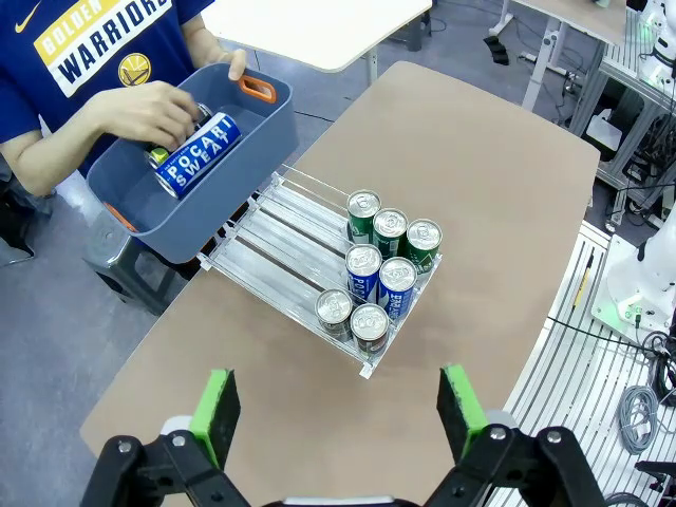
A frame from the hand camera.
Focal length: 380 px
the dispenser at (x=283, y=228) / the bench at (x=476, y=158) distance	43.7 cm
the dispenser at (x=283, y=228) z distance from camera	72.3 cm
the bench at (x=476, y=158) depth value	77.0 cm
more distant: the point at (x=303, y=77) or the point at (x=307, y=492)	the point at (x=303, y=77)
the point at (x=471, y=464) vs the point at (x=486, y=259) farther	the point at (x=486, y=259)
